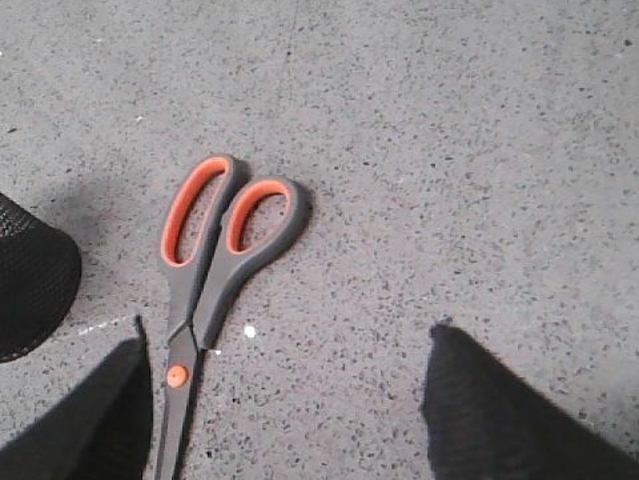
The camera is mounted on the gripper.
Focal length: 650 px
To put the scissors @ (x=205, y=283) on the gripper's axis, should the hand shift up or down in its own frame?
down
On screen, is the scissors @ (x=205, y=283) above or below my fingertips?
above
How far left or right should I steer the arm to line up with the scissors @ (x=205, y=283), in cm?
left 4.1 centimeters
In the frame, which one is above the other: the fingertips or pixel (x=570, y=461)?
the fingertips
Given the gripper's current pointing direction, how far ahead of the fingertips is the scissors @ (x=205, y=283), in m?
approximately 0.188 meters
